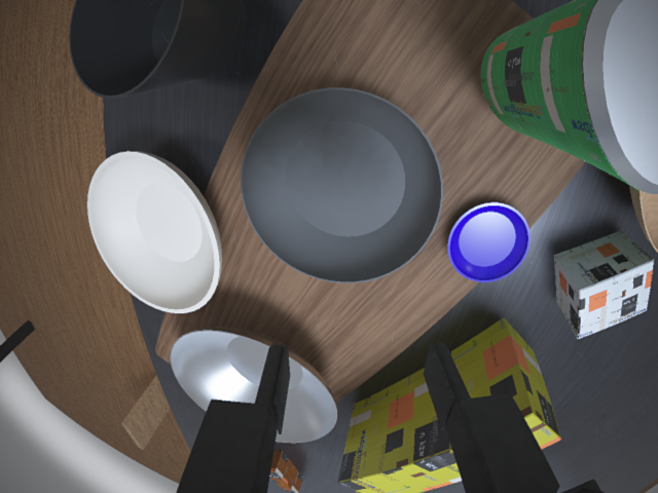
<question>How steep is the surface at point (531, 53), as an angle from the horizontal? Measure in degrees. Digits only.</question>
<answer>90</answer>
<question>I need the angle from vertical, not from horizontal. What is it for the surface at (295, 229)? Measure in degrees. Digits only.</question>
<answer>48</answer>
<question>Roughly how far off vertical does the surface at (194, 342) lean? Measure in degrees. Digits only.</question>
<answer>44</answer>
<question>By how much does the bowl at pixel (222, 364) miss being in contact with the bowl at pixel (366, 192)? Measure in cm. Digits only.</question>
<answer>6.4</answer>
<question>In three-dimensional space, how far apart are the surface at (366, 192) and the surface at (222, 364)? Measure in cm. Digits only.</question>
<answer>23.7</answer>
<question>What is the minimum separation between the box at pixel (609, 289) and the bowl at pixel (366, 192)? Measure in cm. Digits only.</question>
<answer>10.3</answer>
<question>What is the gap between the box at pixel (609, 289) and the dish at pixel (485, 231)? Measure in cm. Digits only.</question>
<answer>2.8</answer>
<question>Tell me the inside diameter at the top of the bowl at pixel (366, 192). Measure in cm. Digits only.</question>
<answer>11.6</answer>
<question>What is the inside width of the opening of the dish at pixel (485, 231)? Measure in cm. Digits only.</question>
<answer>5.6</answer>
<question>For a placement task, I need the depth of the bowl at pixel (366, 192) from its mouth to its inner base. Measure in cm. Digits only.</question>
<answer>2.7</answer>
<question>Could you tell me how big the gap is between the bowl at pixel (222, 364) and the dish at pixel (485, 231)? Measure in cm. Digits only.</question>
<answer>13.0</answer>
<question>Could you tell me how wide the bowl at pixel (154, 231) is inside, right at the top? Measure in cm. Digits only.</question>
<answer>13.0</answer>
